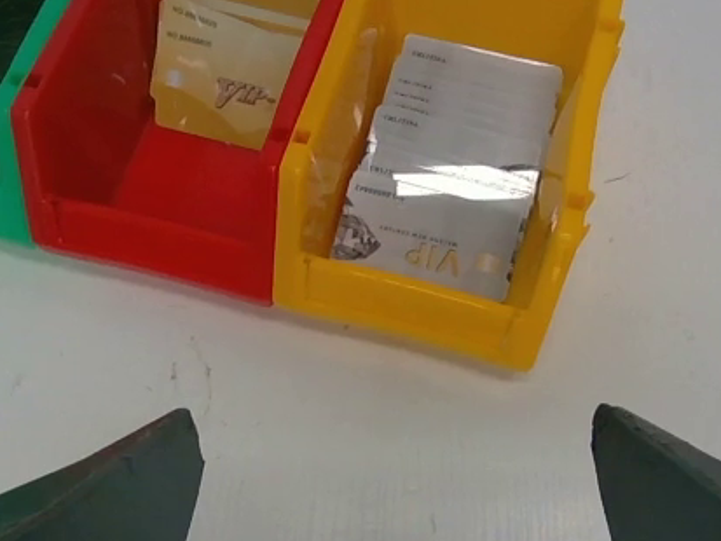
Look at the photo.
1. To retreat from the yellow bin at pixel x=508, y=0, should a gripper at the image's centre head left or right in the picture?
Left
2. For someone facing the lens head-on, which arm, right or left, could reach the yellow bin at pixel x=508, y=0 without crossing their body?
Left
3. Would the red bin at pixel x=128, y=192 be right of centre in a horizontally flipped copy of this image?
Yes
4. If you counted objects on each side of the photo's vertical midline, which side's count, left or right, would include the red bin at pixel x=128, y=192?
Left
